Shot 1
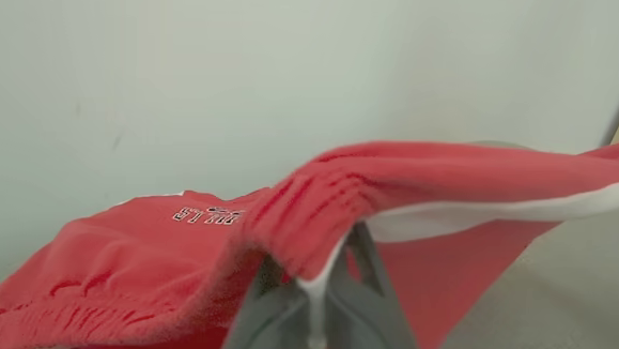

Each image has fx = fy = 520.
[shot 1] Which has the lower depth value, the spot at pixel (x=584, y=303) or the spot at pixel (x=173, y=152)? spot at pixel (x=584, y=303)
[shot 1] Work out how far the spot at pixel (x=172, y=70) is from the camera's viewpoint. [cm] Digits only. 47.0
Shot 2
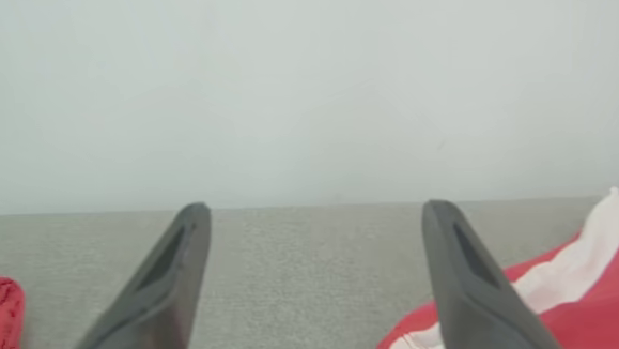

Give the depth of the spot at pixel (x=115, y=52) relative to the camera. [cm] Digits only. 51.9
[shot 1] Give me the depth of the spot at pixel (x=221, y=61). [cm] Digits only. 50.0
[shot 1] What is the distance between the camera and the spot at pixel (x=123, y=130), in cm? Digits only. 46.2
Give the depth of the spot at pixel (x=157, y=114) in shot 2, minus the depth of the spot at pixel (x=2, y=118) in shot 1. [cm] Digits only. 15.1
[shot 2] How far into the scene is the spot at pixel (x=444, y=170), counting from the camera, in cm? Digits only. 62.5
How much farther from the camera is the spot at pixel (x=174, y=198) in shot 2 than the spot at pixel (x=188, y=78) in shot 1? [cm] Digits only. 9.6
